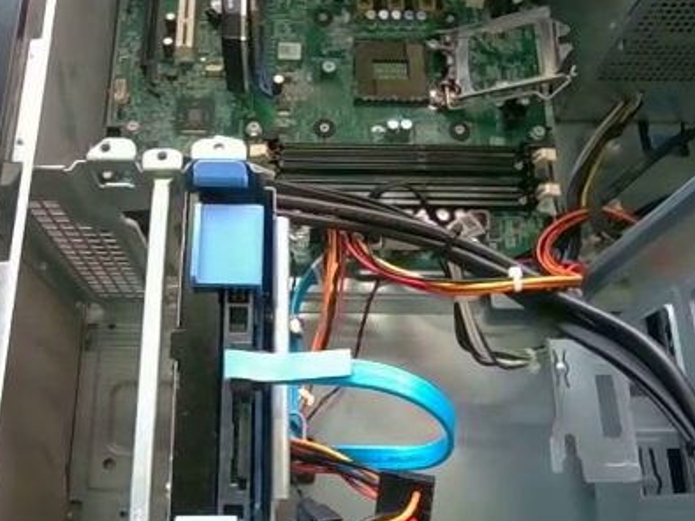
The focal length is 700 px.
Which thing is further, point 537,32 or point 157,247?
point 537,32

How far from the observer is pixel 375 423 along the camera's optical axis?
354mm

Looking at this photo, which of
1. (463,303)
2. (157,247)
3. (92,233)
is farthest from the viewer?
(463,303)

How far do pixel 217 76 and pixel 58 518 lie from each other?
0.25 metres

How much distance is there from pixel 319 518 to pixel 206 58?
0.990ft

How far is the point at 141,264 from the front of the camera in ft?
0.98

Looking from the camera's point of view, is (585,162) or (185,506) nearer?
(185,506)

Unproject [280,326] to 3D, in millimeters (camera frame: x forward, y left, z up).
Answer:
(214, 21, -20)

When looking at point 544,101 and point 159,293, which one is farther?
point 544,101

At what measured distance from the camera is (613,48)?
0.35m

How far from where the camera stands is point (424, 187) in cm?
37.6

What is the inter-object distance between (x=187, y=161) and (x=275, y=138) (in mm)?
159

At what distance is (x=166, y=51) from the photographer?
0.39 m

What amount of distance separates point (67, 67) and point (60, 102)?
20 mm

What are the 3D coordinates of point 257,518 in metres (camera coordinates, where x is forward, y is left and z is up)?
(0.192, 0.025, -0.072)

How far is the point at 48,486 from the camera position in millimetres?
281

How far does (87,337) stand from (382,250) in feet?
0.52

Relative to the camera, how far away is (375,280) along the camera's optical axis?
374 millimetres

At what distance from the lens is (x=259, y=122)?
0.39m

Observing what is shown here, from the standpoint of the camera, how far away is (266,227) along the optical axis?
0.22 meters

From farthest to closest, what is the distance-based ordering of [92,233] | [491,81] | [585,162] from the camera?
[491,81] > [585,162] > [92,233]

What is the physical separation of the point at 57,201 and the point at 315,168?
0.537 feet

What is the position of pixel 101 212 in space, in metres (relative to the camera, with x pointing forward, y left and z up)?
(0.246, 0.089, 0.018)
